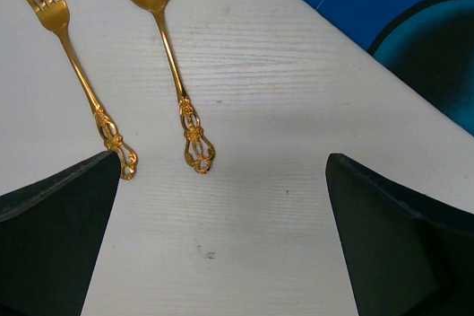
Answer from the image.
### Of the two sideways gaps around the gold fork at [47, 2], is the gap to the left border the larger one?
No

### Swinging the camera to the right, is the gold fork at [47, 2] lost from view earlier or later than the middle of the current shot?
Earlier

